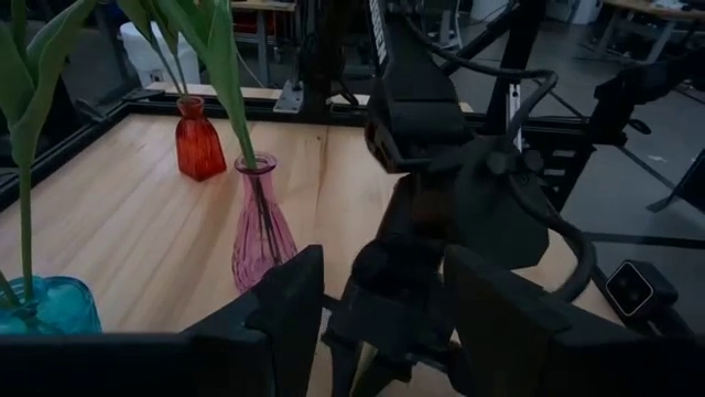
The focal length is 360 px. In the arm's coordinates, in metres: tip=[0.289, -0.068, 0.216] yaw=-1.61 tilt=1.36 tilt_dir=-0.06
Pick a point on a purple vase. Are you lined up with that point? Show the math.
Purple vase: at (266, 247)
Going straight down, the gripper lands: below the image
Offset right in the image ≈ -0.081 m
Offset up in the image ≈ 0.185 m
Image right, in the arm's axes = (cos(yaw), sin(yaw)) = (cos(-1.61), sin(-1.61)) = (-0.039, -0.999)
Image up, in the arm's axes = (-sin(yaw), cos(yaw)) = (0.999, -0.039)
Move = offset right × image right + offset up × image up = -0.081 × (-0.039, -0.999) + 0.185 × (0.999, -0.039) = (0.188, 0.074) m
Goal = tip + move = (0.289, -0.068) + (0.188, 0.074) = (0.477, 0.006) m
Distance to move = √(0.188² + 0.074²) = 0.202 m
Lined up (within 0.02 m)? 0.202 ≥ 0.02, so no
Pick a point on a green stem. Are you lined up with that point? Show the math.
Green stem: at (25, 170)
Going straight down, the gripper lands: below the image
Offset right in the image ≈ -0.191 m
Offset up in the image ≈ 0.092 m
Image right, in the arm's axes = (cos(yaw), sin(yaw)) = (cos(-1.61), sin(-1.61)) = (-0.039, -0.999)
Image up, in the arm's axes = (-sin(yaw), cos(yaw)) = (0.999, -0.039)
Move = offset right × image right + offset up × image up = -0.191 × (-0.039, -0.999) + 0.092 × (0.999, -0.039) = (0.099, 0.187) m
Goal = tip + move = (0.289, -0.068) + (0.099, 0.187) = (0.388, 0.119) m
Distance to move = √(0.099² + 0.187²) = 0.212 m
Lined up (within 0.02 m)? 0.212 ≥ 0.02, so no
